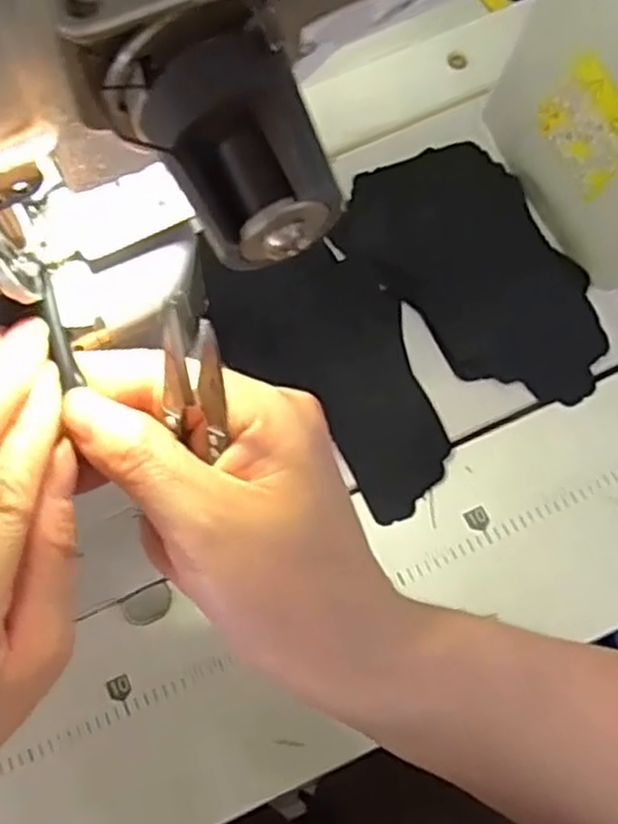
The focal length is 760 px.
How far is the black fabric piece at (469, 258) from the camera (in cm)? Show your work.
Edges: (377, 168), (589, 394)
Real size ~ 17.0 cm
Size in the image = sqrt((589 - 377)**2 + (394 - 168)**2) = 310 px
Distance = focal length * real size / size in the image = 760 * 17.0 / 310 = 41.7 cm
